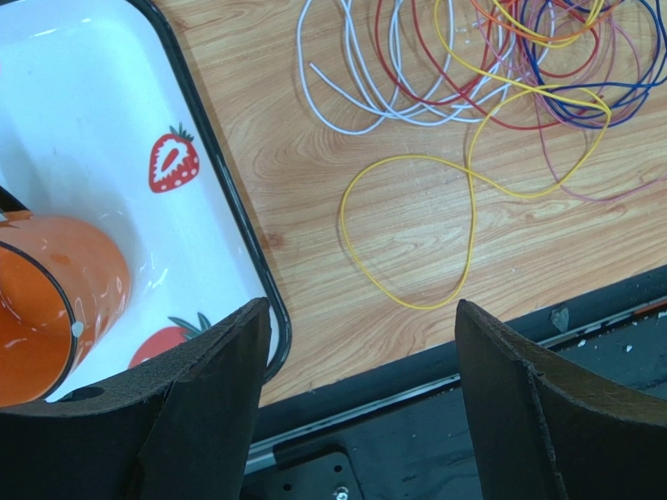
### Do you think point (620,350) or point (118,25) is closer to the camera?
Point (118,25), I think.

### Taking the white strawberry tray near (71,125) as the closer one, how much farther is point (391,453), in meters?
0.069 meters.

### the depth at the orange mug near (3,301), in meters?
The orange mug near (3,301) sits about 0.288 meters away.

